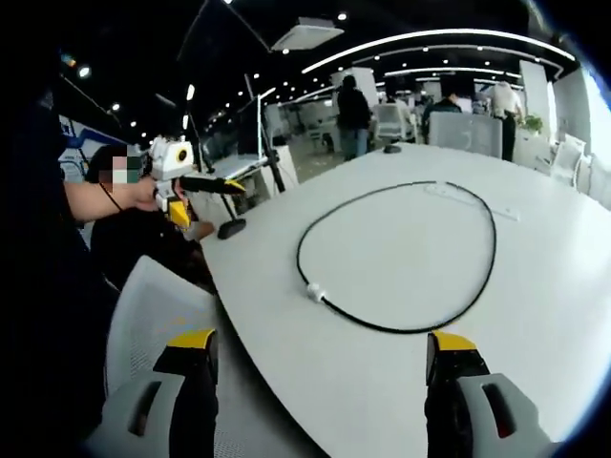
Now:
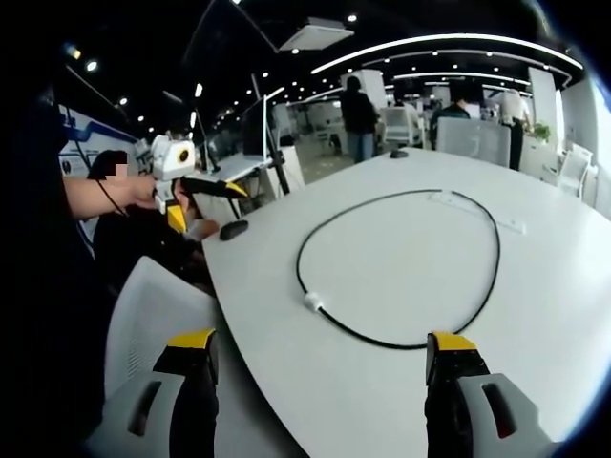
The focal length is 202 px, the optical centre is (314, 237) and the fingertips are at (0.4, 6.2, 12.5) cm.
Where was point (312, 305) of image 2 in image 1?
[315, 296]
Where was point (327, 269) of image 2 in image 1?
[327, 261]
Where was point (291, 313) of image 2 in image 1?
[293, 305]
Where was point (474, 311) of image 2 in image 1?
[472, 298]
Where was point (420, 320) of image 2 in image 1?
[418, 308]
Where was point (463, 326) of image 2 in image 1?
[461, 312]
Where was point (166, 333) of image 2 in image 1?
[167, 332]
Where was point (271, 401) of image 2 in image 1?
[277, 394]
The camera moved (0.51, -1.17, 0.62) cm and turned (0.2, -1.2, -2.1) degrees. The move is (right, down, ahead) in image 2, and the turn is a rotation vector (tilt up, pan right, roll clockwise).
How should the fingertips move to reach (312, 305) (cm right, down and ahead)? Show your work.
In image 1: (315, 296)
Lens distortion: small
With the camera's turn undone = (315, 296) rotated by (-0.2, 1.2, 2.1) degrees = (317, 297)
Shift in y = 297 - 305 = -8 px, too small to triangulate
Estimated depth ≈ 29.6 cm
Right of the camera ≈ -0.3 cm
Down from the camera ≈ 10.4 cm
From the fingertips = (right, down, depth) - fingertips = (-0.3, 10.4, 29.6) - (0.4, 6.2, 12.5) = (-0.7, 4.2, 17.1) cm
Is that point where the fingertips would close? no
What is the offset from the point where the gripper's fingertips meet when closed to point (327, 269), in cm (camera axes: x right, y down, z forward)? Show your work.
In image 1: (327, 261)
Lens distortion: small
With the camera's turn undone = (327, 261) rotated by (-0.2, 1.2, 2.1) degrees = (330, 262)
Shift in y = 262 - 269 = -7 px, too small to triangulate
Estimated depth ≈ 37.2 cm
Right of the camera = (x - centre x) × depth / focal length = (327 - 314) × 37.2 / 202 = 2.4 cm
Down from the camera = (y - centre y) × depth / focal length = (269 - 237) × 37.2 / 202 = 5.9 cm
From the fingertips = (right, down, depth) - fingertips = (2.4, 5.9, 37.2) - (0.4, 6.2, 12.5) = (2.0, -0.3, 24.7) cm
Is that point where the fingertips would close? no
